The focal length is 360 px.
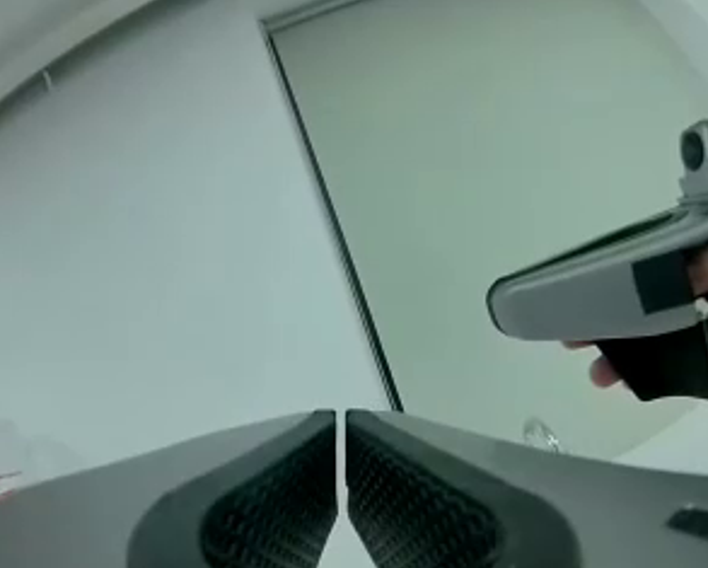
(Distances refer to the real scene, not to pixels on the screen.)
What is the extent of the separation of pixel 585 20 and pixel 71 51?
2.285 m

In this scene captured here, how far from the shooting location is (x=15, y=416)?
95.1 cm

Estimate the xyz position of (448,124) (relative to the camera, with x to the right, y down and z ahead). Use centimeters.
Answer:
(30.7, -50.7, 108.4)

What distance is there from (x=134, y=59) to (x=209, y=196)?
2.673ft

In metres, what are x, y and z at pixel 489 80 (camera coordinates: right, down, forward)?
(0.471, -0.684, 1.094)

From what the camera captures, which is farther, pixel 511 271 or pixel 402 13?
pixel 402 13

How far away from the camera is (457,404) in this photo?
93.0 cm

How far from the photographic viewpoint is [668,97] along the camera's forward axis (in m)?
0.995

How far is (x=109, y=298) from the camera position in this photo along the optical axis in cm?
96.9

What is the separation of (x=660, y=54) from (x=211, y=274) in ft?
5.943

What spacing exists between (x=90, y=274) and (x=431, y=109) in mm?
1222

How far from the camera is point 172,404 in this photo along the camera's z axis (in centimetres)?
88.2

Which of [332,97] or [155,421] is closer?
[155,421]

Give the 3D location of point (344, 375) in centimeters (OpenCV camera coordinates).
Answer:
(-2.2, 21.2, 83.7)

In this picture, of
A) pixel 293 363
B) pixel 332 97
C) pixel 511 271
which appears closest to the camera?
pixel 293 363

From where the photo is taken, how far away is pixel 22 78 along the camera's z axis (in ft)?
3.618

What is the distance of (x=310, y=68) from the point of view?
3.915 feet

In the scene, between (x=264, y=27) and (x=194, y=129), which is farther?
(x=264, y=27)

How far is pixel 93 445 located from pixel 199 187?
829 millimetres

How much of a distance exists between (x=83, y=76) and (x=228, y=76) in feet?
2.585

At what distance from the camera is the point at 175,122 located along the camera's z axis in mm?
1053

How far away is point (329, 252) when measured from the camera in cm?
89.4

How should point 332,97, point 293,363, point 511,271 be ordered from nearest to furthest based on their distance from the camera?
point 293,363
point 511,271
point 332,97
